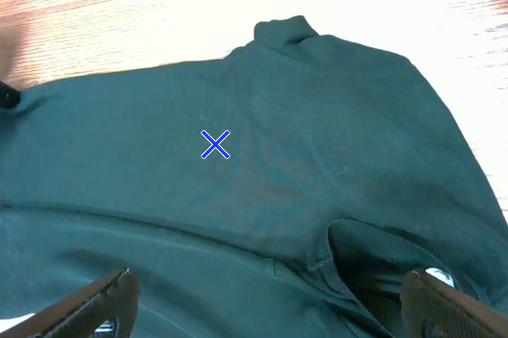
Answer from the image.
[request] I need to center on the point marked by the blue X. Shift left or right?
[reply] Left.
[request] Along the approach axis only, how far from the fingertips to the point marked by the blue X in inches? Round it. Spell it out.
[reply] Nine inches.
